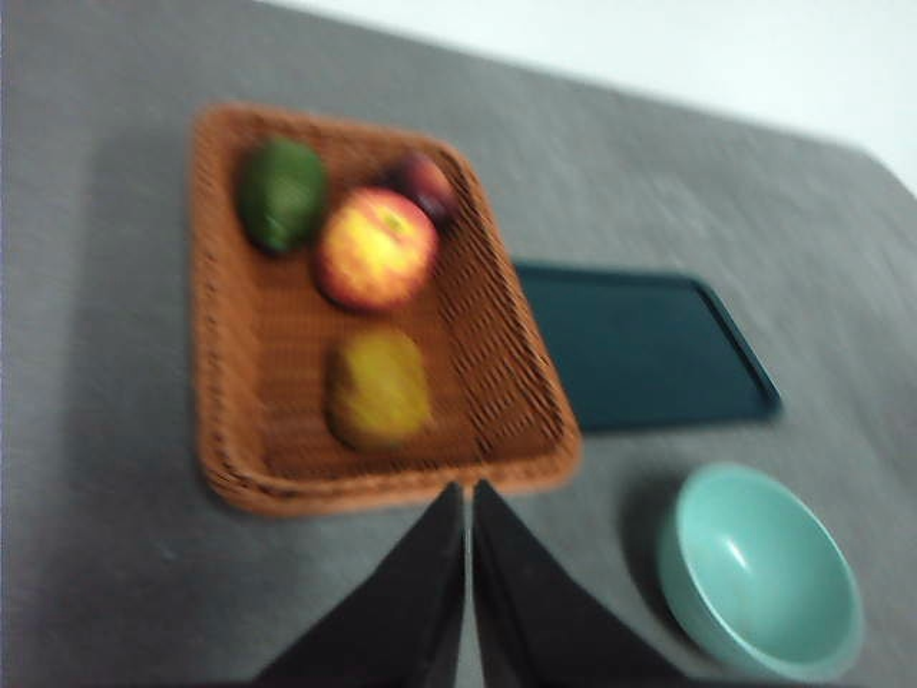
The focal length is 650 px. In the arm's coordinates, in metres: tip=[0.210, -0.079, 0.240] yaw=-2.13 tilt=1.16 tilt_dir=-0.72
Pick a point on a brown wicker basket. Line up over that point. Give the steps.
Brown wicker basket: pixel (231, 432)
Going straight down, the gripper lands: below the image
Gap right in the image ~ -0.058 m
Gap up in the image ~ 0.110 m
Image right, in the arm's axes = (cos(yaw), sin(yaw)) = (cos(-2.13), sin(-2.13)) = (-0.531, -0.848)
Image up, in the arm's axes = (-sin(yaw), cos(yaw)) = (0.848, -0.531)
Move = gap right * image right + gap up * image up = -0.058 * (-0.531, -0.848) + 0.110 * (0.848, -0.531) = (0.124, -0.009) m
New position = tip + move = (0.210, -0.079) + (0.124, -0.009) = (0.334, -0.088) m
Distance to move = sqrt(0.124**2 + (-0.009)**2) = 0.124 m
Already lined up (within 0.02 m)? 0.124 >= 0.02, so no
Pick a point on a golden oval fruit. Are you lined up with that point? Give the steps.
Golden oval fruit: pixel (380, 389)
Going straight down, the gripper lands: below the image
Gap right in the image ~ 0.005 m
Gap up in the image ~ 0.158 m
Image right, in the arm's axes = (cos(yaw), sin(yaw)) = (cos(-2.13), sin(-2.13)) = (-0.531, -0.848)
Image up, in the arm's axes = (-sin(yaw), cos(yaw)) = (0.848, -0.531)
Move = gap right * image right + gap up * image up = 0.005 * (-0.531, -0.848) + 0.158 * (0.848, -0.531) = (0.131, -0.088) m
New position = tip + move = (0.210, -0.079) + (0.131, -0.088) = (0.341, -0.167) m
Distance to move = sqrt(0.131**2 + (-0.088)**2) = 0.158 m
Lined up (within 0.02 m)? 0.158 >= 0.02, so no
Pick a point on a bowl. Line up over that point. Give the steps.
Bowl: pixel (760, 572)
Going straight down, the gripper lands: below the image
Gap right in the image ~ 0.275 m
Gap up in the image ~ 0.126 m
Image right, in the arm's axes = (cos(yaw), sin(yaw)) = (cos(-2.13), sin(-2.13)) = (-0.531, -0.848)
Image up, in the arm's axes = (-sin(yaw), cos(yaw)) = (0.848, -0.531)
Move = gap right * image right + gap up * image up = 0.275 * (-0.531, -0.848) + 0.126 * (0.848, -0.531) = (-0.039, -0.300) m
New position = tip + move = (0.210, -0.079) + (-0.039, -0.300) = (0.171, -0.379) m
Distance to move = sqrt((-0.039)**2 + (-0.300)**2) = 0.303 m
Already lined up (within 0.02 m)? 0.303 >= 0.02, so no
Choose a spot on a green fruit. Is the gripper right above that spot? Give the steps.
Green fruit: pixel (282, 194)
Going straight down, the gripper lands: below the image
Gap right in the image ~ -0.070 m
Gap up in the image ~ 0.280 m
Image right, in the arm's axes = (cos(yaw), sin(yaw)) = (cos(-2.13), sin(-2.13)) = (-0.531, -0.848)
Image up, in the arm's axes = (-sin(yaw), cos(yaw)) = (0.848, -0.531)
Move = gap right * image right + gap up * image up = -0.070 * (-0.531, -0.848) + 0.280 * (0.848, -0.531) = (0.275, -0.089) m
New position = tip + move = (0.210, -0.079) + (0.275, -0.089) = (0.485, -0.168) m
Distance to move = sqrt(0.275**2 + (-0.089)**2) = 0.289 m
Lined up (within 0.02 m)? 0.289 >= 0.02, so no
